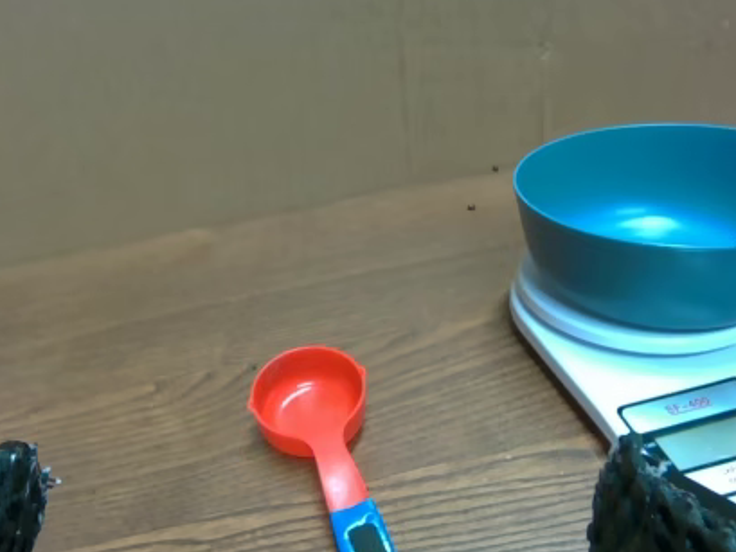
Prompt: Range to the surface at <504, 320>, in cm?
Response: 40.6 centimeters

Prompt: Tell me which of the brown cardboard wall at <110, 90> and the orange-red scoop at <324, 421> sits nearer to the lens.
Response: the orange-red scoop

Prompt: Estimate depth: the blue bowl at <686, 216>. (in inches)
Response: 15.7 inches

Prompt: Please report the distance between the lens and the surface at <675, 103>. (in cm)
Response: 65.0 centimeters

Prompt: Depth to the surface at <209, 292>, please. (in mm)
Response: 485 millimeters

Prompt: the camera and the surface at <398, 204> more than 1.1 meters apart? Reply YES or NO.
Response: NO

